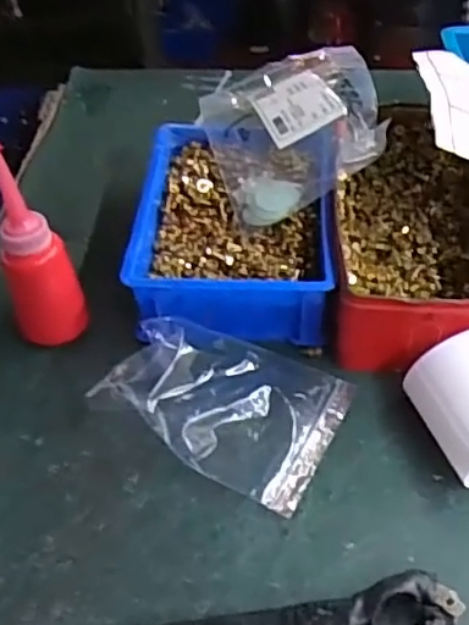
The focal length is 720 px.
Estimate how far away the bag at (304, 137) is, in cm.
59.6
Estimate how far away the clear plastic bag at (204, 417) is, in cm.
47.5
